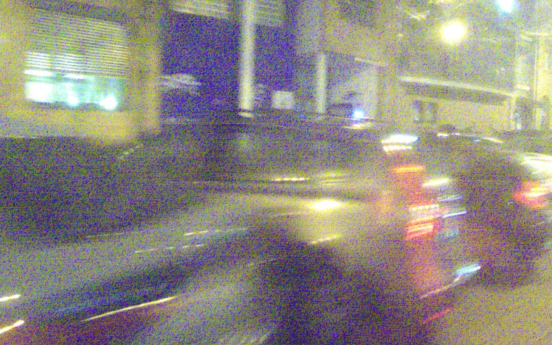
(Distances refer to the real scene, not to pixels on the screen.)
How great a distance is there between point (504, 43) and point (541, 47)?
27.6 ft

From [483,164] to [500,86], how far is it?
892 inches

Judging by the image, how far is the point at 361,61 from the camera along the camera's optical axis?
19.4 metres

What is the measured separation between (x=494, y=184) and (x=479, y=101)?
22693mm

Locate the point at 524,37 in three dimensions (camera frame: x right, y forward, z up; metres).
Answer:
(16.47, 29.42, 8.61)

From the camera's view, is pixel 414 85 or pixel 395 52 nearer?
pixel 395 52

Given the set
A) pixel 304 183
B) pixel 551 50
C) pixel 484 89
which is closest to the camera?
pixel 304 183

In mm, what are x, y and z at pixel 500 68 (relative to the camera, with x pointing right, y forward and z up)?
(12232, 24278, 5460)

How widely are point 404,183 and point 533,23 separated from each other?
107 feet

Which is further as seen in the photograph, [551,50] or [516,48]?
[551,50]

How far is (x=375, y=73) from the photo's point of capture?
62.4ft

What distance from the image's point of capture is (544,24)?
30.7m

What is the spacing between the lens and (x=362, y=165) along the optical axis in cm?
300

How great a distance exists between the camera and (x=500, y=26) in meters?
24.2

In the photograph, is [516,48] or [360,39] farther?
[516,48]

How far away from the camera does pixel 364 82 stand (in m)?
19.5

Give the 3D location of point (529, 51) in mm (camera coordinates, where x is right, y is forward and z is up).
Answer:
(17303, 30336, 7941)

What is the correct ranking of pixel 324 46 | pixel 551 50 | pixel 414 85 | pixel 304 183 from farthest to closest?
pixel 551 50
pixel 414 85
pixel 324 46
pixel 304 183

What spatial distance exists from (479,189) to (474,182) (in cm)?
9

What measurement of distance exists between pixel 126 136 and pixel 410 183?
277 centimetres

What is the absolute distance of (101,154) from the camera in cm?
223

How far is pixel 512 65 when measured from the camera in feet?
86.3

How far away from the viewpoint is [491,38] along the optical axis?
914 inches
